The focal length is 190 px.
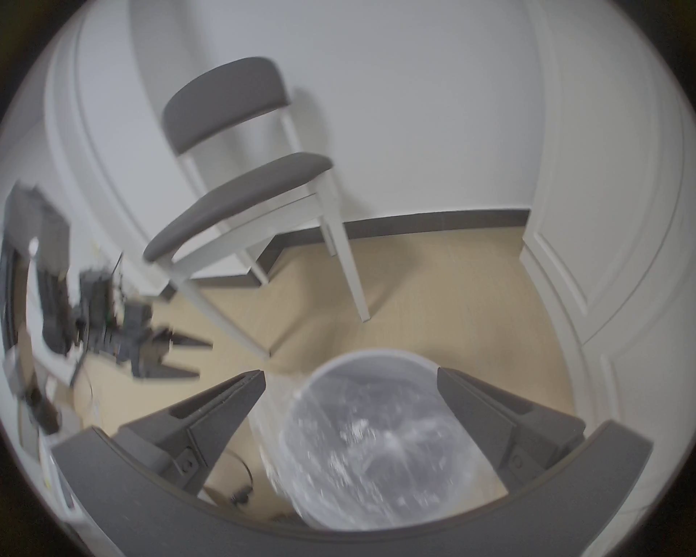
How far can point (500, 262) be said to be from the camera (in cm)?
55.7

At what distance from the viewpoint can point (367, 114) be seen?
48.8 centimetres

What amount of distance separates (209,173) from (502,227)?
1181 mm

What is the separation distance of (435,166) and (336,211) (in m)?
0.511

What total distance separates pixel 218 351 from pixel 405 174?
3.187ft

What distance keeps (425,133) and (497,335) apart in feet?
2.151

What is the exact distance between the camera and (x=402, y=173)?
0.618 metres

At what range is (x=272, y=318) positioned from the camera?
65.0cm

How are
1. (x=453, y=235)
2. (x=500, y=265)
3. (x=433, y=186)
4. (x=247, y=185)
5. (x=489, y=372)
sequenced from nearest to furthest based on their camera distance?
(x=247, y=185), (x=489, y=372), (x=500, y=265), (x=433, y=186), (x=453, y=235)

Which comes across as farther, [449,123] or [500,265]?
[500,265]

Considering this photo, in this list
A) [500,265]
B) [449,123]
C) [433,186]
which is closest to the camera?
[449,123]

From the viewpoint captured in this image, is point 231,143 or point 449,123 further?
point 231,143

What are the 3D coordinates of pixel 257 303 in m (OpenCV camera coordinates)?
(-0.375, 0.100, 0.730)

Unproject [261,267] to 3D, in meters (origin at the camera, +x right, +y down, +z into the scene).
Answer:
(-0.394, -0.052, 0.807)

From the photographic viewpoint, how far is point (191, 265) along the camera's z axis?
28.4 cm

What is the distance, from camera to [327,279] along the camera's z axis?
719 millimetres

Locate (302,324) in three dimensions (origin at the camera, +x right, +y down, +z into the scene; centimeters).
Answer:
(-14.8, 15.0, 60.0)

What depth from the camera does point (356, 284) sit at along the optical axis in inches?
17.57

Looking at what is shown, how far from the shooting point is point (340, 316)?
0.584 m

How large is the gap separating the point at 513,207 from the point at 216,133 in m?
1.124

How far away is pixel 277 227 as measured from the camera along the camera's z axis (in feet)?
0.981

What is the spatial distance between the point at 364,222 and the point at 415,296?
1.343ft

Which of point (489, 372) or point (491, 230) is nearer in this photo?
point (489, 372)
